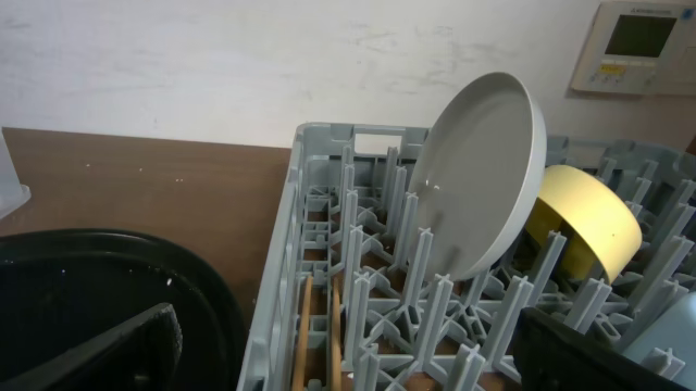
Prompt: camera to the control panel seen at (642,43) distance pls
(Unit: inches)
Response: 20 inches

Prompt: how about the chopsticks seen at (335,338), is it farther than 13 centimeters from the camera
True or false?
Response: true

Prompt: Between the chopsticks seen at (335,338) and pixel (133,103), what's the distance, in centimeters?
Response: 54 centimeters

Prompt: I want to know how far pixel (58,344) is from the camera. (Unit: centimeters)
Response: 27 centimeters

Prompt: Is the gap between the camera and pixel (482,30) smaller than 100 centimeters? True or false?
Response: true

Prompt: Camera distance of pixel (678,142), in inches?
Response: 24 inches

